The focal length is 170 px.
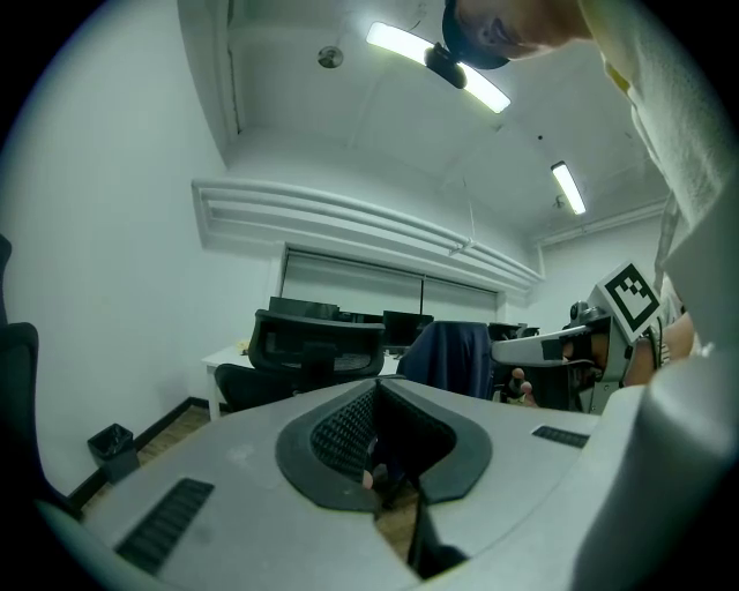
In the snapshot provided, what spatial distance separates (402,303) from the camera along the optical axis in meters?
2.209

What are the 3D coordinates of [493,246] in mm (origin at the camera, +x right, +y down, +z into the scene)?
(1937, -784, 2411)

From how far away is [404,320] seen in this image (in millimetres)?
1719

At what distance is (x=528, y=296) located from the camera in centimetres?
284.2

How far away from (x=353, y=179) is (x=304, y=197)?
888mm

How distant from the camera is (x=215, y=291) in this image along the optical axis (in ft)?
4.316

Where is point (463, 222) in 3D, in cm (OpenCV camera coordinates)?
(136.8, -110.1, 233.4)

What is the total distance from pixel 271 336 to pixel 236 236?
5.545 feet

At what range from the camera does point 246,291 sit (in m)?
1.438

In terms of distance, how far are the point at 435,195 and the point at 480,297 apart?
181.3 centimetres

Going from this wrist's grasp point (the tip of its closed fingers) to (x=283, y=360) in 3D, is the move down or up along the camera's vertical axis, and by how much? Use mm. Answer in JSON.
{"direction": "down", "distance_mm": 99}

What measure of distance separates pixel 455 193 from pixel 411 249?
4.611 ft

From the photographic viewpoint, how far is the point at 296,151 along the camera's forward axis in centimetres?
159.3

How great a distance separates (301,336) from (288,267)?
1651mm

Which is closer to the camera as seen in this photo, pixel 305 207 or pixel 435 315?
pixel 305 207

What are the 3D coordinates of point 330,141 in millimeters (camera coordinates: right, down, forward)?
(-525, -1957, 1757)

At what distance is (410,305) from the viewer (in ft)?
7.372

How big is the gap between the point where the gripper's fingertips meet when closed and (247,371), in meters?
0.401

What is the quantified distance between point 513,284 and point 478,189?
1.825m

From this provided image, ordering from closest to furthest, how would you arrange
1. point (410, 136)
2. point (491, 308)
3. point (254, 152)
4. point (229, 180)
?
point (229, 180)
point (254, 152)
point (410, 136)
point (491, 308)

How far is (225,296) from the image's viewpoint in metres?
1.356

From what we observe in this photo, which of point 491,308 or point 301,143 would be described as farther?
point 491,308

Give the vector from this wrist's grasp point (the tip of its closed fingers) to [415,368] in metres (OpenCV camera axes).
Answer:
(0.173, 0.258, 0.586)

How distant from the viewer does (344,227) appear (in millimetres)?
1699

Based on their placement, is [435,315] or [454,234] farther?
[435,315]

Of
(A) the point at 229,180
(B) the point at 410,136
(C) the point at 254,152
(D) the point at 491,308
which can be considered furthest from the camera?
(D) the point at 491,308

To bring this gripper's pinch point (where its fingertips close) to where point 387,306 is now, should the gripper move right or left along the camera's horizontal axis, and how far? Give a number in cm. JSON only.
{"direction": "right", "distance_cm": 17.8}
